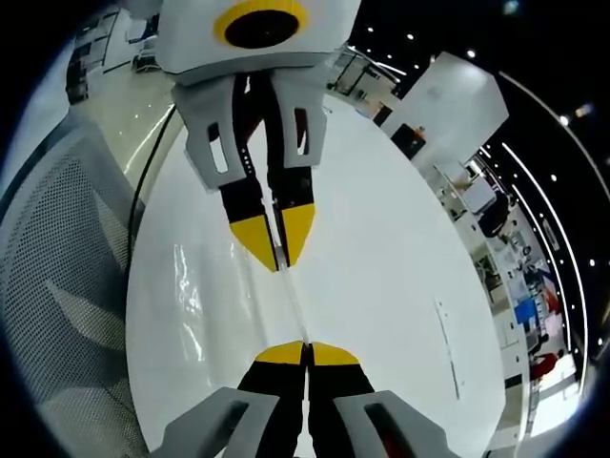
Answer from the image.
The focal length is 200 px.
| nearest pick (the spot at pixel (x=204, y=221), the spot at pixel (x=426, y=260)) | spot at pixel (x=204, y=221) |
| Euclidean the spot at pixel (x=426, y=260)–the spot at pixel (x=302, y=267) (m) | 0.40 |
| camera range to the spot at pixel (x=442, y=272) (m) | 0.51 |
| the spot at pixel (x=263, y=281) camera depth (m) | 0.25 |
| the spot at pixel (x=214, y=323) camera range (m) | 0.19 |
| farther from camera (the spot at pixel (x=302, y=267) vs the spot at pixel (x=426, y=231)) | spot at pixel (x=426, y=231) |
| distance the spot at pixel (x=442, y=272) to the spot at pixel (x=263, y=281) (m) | 0.55 |
